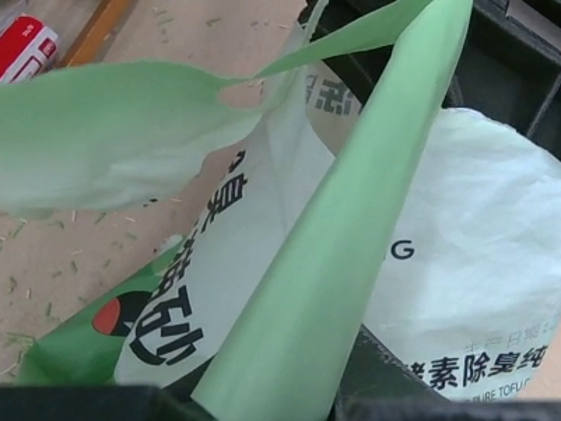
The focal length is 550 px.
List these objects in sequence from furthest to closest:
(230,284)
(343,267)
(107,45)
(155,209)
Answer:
(107,45)
(155,209)
(230,284)
(343,267)

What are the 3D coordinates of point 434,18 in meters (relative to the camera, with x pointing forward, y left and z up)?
(0.087, -0.025, 0.032)

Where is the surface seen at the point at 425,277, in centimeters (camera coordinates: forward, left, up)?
(16.1, -4.4, -2.0)

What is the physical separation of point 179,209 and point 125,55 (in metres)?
0.119

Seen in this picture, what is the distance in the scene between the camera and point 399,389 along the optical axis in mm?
78

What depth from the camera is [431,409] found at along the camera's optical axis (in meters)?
0.033

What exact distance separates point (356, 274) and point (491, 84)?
125mm

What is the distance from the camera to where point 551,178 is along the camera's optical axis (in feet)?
0.514

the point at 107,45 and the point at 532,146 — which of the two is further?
the point at 107,45

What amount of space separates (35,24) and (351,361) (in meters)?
0.321

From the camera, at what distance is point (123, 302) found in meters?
0.306

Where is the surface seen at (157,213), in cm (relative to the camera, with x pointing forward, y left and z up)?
(34.6, 7.5, -0.2)

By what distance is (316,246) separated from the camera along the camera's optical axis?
73 mm

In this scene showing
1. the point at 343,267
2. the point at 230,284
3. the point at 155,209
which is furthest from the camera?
the point at 155,209

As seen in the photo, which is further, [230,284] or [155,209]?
[155,209]

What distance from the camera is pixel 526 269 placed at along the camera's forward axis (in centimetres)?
16.2

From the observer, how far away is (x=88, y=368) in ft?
0.975

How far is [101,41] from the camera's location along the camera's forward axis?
363 mm

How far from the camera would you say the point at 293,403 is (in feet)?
0.224

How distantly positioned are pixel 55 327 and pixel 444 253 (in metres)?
0.237

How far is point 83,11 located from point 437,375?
0.343 meters

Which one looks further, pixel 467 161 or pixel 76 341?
pixel 76 341
